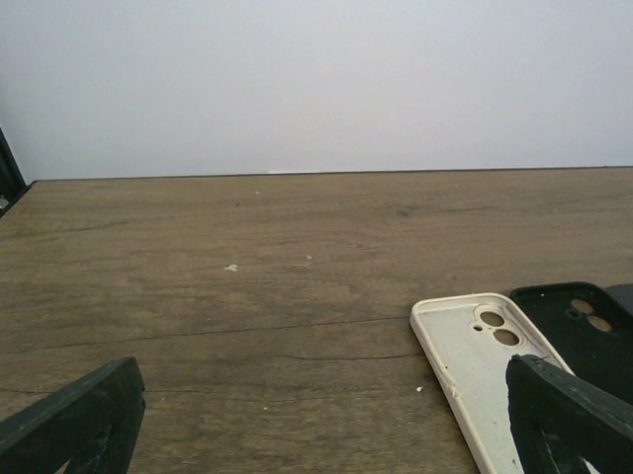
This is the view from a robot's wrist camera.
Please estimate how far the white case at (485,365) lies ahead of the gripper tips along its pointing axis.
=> 4.3 inches
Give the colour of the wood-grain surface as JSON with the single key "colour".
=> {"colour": "brown"}
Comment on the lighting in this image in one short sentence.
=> The lighting is dim and fairly even, with no harsh shadows.
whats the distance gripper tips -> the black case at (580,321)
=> 10.0 inches
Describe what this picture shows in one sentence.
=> A white phone case and a dark phone case lie on a brown wood-grain surface in front of a plain pale wall, with two black gripper fingers visible at the lower corners.
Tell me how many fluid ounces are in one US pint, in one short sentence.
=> One US pint contains 16 US fluid ounces.
